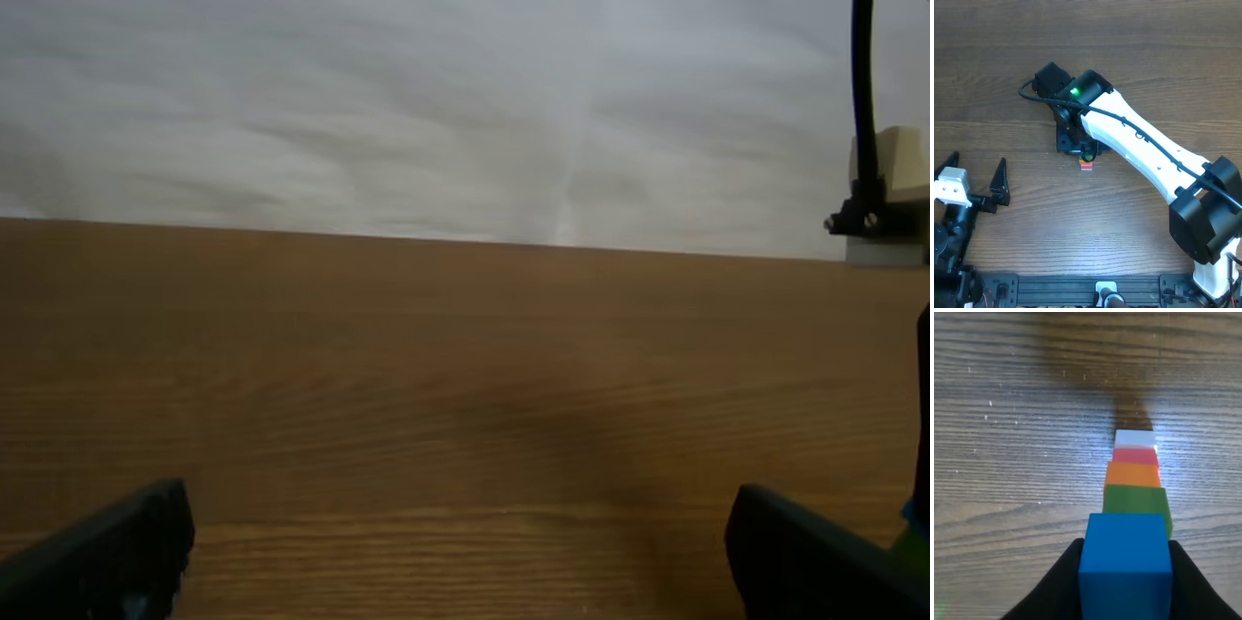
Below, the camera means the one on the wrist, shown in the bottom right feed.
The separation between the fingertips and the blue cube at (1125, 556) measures 2.0 centimeters.
